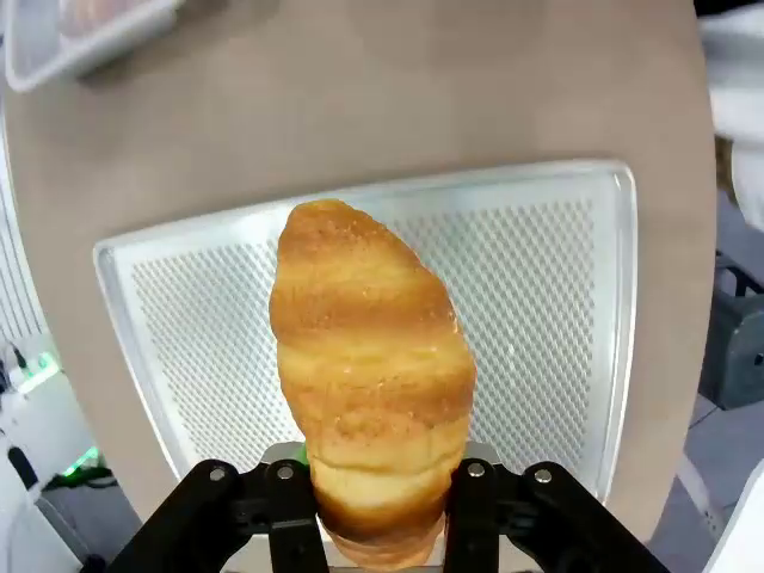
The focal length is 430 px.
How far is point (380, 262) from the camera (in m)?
0.098
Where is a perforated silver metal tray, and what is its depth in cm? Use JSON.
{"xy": [529, 245], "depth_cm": 27.7}
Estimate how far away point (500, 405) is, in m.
0.318
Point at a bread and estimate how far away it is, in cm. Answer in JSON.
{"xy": [377, 369], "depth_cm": 9.4}
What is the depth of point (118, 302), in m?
0.316
